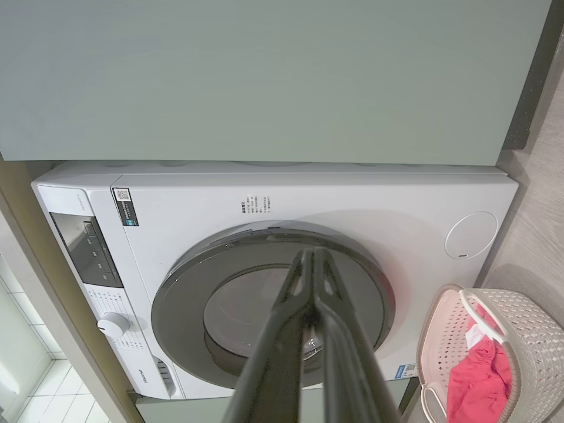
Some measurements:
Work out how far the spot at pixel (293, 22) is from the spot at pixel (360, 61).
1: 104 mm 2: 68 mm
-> 1
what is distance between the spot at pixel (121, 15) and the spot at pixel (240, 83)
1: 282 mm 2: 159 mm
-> 2
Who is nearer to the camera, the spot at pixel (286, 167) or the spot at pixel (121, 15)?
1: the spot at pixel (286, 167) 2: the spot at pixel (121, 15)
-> 2
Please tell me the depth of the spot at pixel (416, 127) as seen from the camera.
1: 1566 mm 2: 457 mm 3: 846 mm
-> 2
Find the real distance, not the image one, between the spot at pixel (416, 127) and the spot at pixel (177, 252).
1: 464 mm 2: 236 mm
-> 1
